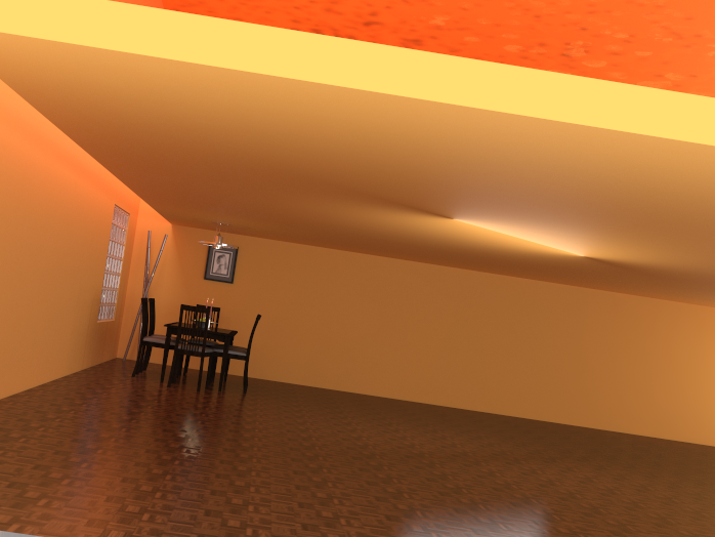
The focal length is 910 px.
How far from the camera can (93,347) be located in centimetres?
928

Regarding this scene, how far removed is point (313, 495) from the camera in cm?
454

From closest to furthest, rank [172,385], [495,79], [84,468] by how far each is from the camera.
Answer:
[495,79] → [84,468] → [172,385]

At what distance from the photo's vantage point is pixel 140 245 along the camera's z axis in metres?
11.0

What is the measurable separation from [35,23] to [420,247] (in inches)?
250

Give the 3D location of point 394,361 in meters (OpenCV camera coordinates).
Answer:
(0.46, 1.15, 11.24)

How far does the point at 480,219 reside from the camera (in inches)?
250

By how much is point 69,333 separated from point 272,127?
4.60 meters

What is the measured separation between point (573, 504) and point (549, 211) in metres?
1.77

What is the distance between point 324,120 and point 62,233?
408 cm

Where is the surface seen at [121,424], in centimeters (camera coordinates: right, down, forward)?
(-154, 102, 580)

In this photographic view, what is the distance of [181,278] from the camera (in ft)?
36.2

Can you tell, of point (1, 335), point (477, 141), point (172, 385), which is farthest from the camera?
point (172, 385)

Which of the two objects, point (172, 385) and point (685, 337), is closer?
point (172, 385)

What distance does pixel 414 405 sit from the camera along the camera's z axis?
35.3 feet

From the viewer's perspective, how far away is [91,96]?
4003 mm

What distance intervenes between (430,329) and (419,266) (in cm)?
79

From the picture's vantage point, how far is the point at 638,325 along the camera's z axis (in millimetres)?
11572

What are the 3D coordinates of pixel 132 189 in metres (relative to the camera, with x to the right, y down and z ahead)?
(-1.90, -0.67, 7.62)

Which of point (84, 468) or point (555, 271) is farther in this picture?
point (555, 271)

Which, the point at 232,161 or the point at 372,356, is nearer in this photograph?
the point at 232,161

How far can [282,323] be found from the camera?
11.1 m

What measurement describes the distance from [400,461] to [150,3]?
6060 millimetres
